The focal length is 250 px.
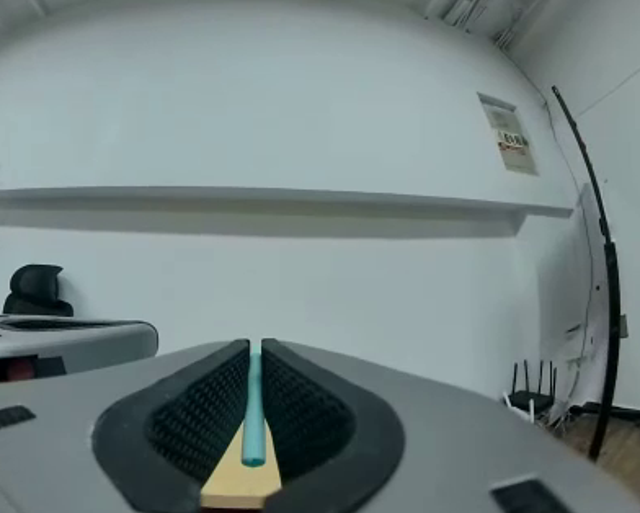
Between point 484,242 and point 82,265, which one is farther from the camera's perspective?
point 484,242

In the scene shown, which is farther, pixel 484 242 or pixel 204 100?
pixel 484 242

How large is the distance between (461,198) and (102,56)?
2.060m

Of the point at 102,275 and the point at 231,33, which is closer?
the point at 102,275

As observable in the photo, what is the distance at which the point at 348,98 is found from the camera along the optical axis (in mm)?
1071

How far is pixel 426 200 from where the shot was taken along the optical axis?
1.166 metres

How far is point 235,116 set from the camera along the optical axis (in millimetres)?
897

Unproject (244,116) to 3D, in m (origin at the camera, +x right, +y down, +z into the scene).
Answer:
(-0.303, -0.596, 0.908)

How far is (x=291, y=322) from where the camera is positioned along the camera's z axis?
3.339 ft

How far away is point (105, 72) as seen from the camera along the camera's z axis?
72.5 cm

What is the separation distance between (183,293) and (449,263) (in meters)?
1.285

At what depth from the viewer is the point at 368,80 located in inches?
44.46

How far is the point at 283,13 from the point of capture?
42.11 inches

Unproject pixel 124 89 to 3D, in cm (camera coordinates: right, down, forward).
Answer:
(-89.0, -78.9, 75.5)

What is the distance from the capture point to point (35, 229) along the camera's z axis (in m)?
0.691

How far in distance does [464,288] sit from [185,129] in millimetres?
1559

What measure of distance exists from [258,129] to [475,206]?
1211 mm
